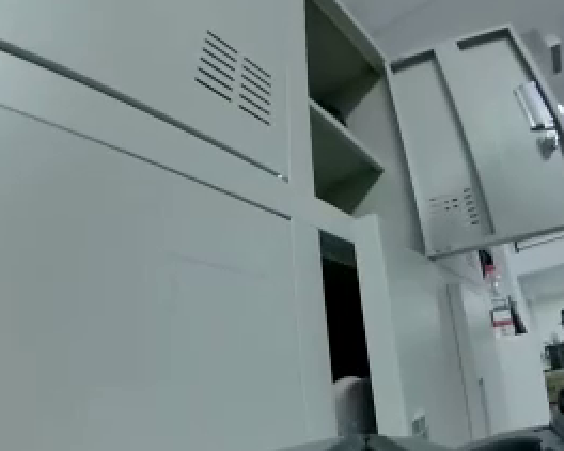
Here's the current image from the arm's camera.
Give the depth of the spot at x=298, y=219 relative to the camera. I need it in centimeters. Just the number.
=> 23.9
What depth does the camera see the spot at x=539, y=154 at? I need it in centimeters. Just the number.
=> 38.7
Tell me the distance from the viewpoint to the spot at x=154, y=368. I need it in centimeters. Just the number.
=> 13.2
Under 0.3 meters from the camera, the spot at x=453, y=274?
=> No.
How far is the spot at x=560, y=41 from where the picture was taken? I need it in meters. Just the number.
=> 3.134
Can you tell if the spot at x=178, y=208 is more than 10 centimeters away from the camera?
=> Yes.
